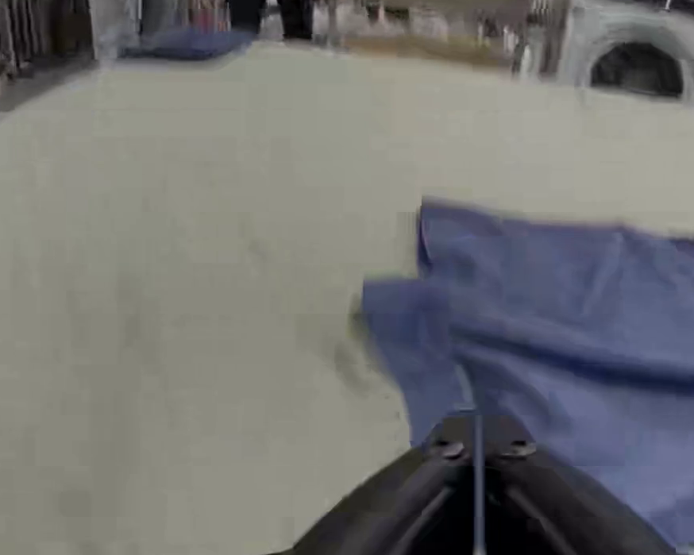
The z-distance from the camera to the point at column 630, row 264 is 13.5 in.
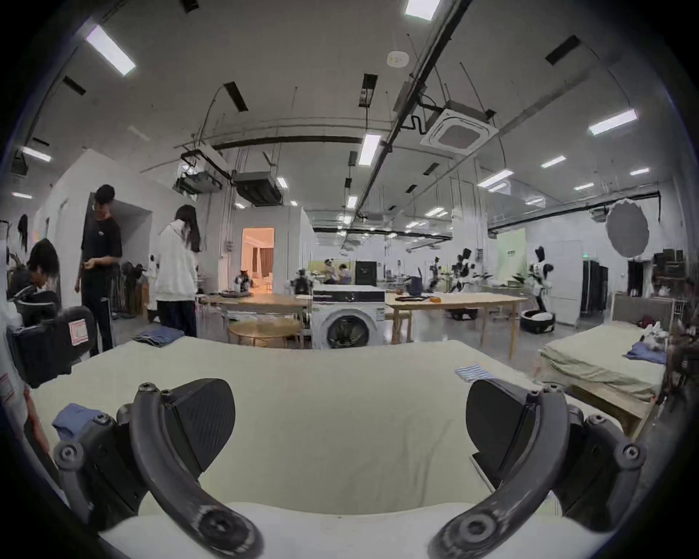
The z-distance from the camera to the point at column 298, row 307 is 65.3 in.
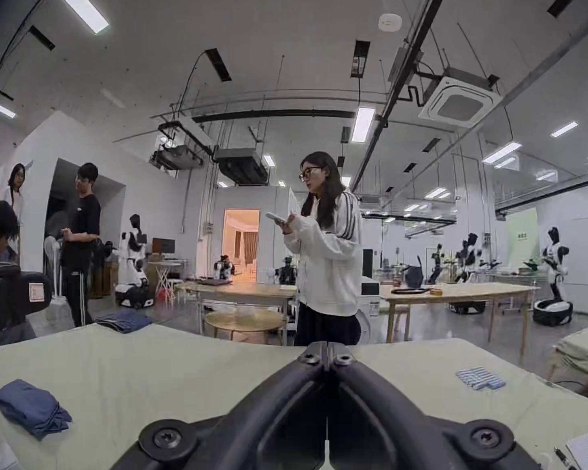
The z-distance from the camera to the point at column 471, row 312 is 129.6 in.
